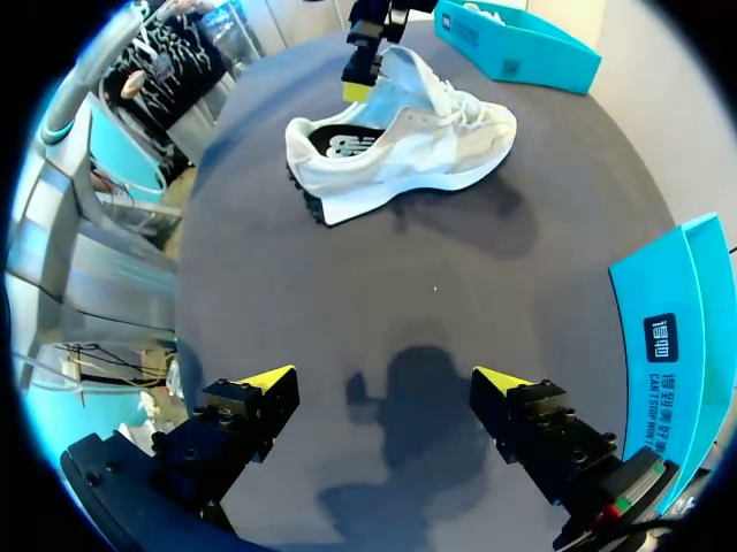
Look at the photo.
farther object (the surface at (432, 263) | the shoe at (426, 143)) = The surface at (432, 263)
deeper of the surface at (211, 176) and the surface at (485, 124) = The surface at (211, 176)
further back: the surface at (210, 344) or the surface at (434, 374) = The surface at (210, 344)
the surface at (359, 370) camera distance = 23.6 cm
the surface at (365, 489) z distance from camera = 20.1 cm
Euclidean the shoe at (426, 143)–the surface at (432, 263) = 12.5 cm
